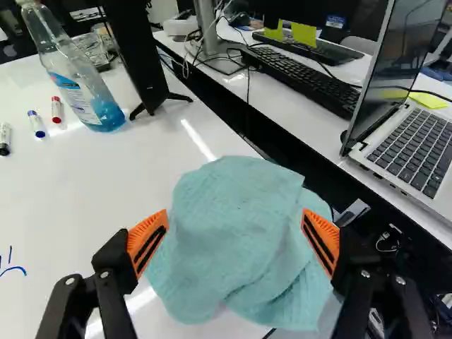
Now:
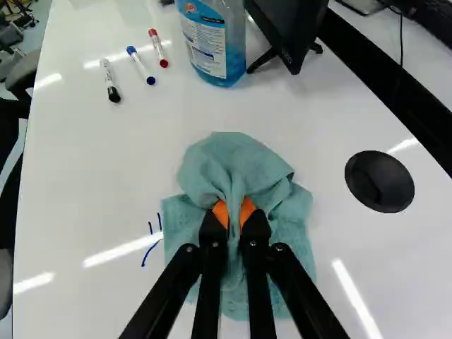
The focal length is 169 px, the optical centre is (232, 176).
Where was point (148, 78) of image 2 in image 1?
[37, 132]
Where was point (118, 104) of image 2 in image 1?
[6, 157]
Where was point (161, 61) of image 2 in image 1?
[53, 118]
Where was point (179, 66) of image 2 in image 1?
[71, 120]
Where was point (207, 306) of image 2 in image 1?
on the gripper
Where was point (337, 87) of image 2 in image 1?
[199, 122]
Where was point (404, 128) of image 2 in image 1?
[245, 144]
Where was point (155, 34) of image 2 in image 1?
[56, 99]
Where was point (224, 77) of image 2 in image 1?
[100, 123]
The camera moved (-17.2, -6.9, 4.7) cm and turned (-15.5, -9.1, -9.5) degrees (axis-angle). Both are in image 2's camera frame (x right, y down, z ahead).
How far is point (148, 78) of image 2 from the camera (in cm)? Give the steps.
Match in image 1: (37, 132)
Lens distortion: too large to triangulate
Depth ≈ 30.8 cm
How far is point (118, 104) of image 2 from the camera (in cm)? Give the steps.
Match in image 1: (6, 157)
Lens distortion: too large to triangulate
Depth ≈ 30.5 cm
